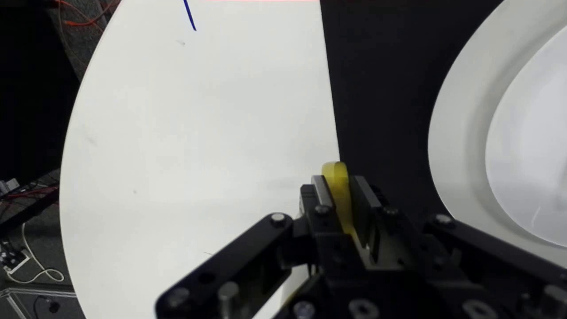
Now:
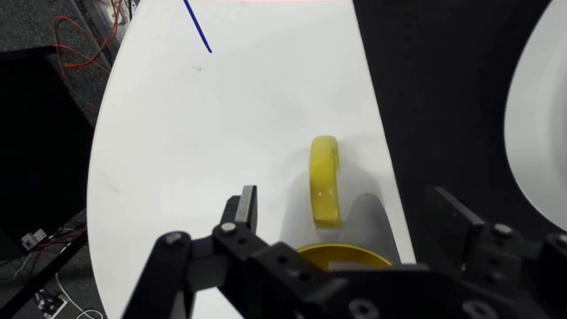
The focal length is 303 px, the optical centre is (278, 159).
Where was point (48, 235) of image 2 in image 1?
[20, 187]
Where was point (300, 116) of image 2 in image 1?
[265, 101]
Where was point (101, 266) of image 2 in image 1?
[68, 212]
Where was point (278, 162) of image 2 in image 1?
[242, 139]
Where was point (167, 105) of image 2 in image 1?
[150, 71]
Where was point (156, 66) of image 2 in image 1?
[145, 34]
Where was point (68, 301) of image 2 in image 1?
[30, 257]
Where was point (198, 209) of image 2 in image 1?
[165, 171]
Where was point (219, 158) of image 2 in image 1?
[190, 127]
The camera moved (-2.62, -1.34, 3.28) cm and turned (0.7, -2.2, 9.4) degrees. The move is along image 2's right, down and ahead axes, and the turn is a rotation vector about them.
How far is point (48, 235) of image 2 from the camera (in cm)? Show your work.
Same point in image 1: (20, 187)
Lens distortion: small
Without the rotation = (20, 187) rotated by (-0.7, 2.2, -9.4) degrees = (47, 229)
Parallax in y = 229 − 235 = -6 px, too small to triangulate
Depth by eye ≈ 87.3 cm
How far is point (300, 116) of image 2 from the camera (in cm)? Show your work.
Same point in image 1: (265, 101)
Lens distortion: small
Without the rotation = (265, 101) rotated by (-0.7, 2.2, -9.4) degrees = (268, 107)
Parallax in x = 268 − 300 = -32 px
Pixels from centre = 268 − 278 = -10 px
Depth = (focal length × move right − pixels from centre × move ahead) / parallax = (303 × (-2.62) − (-10) × 3.28) / (-32) = (-793.86 − (-32.8)) / (-32) = -761.06 / (-32) = 23.8 cm
